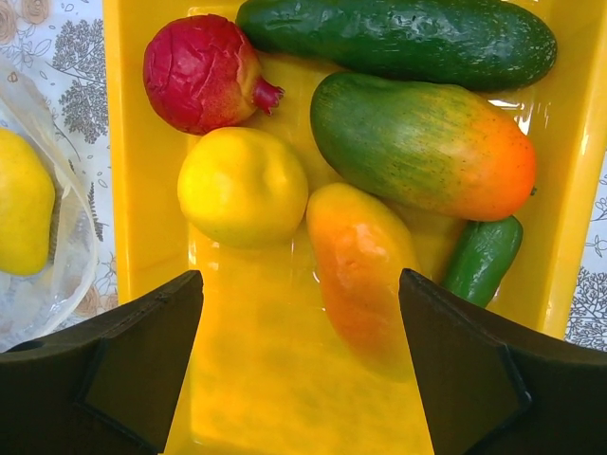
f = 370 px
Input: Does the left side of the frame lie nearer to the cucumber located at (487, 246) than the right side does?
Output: no
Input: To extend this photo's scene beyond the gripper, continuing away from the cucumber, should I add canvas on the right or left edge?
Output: left
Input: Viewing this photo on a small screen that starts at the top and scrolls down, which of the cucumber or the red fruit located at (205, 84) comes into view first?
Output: the red fruit
